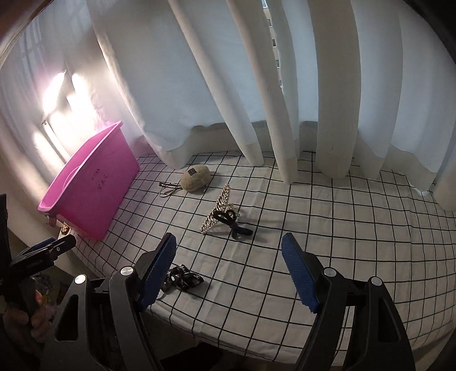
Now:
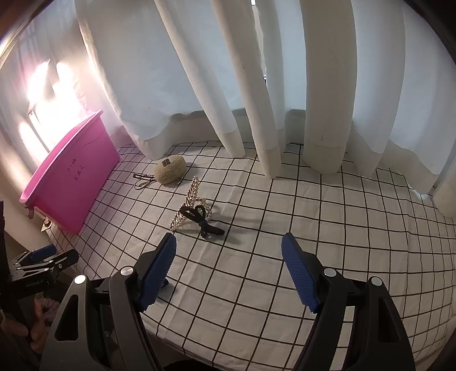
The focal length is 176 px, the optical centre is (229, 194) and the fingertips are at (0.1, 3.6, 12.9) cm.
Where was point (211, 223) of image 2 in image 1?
[240, 224]
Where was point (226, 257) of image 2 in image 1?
[255, 254]
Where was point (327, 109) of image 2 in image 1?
[337, 121]
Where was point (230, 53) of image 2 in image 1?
[254, 70]
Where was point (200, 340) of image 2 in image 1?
[235, 330]
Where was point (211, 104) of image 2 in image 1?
[233, 116]
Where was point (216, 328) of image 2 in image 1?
[250, 317]
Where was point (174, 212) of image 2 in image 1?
[204, 216]
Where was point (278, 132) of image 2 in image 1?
[295, 142]
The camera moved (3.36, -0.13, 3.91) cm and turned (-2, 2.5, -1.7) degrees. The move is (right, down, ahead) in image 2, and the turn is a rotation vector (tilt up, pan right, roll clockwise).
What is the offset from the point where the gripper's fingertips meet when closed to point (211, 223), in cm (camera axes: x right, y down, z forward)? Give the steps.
Match in image 1: (240, 224)
Lens distortion: small
Without the rotation = (240, 224) rotated by (2, -2.5, 1.7) degrees = (231, 218)
Disparity in x = 231 - 211 = 20 px
Pixels from centre = 231 - 229 = 2 px
Depth = (focal length * move right - pixels from centre * move ahead) / disparity = (176 * 3.36 - 2 * 3.91) / 20 = (591.36 - 7.82) / 20 = 583.54 / 20 = 29.2 cm
Right of the camera ~ -3.1 cm
Down from the camera ~ 4.7 cm
From the fingertips = (right, down, depth) - fingertips = (-3.1, 4.7, 29.2) - (0.1, 3.6, 12.9) = (-3.2, 1.1, 16.3) cm
Between the fingers? no
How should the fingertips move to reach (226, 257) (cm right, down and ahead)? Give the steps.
Match in image 1: (255, 254)
Lens distortion: too large to triangulate
Estimated depth ~ 25.2 cm
Right of the camera ~ -0.5 cm
Down from the camera ~ 9.4 cm
From the fingertips = (right, down, depth) - fingertips = (-0.5, 9.4, 25.2) - (0.1, 3.6, 12.9) = (-0.6, 5.8, 12.3) cm
Between the fingers? no
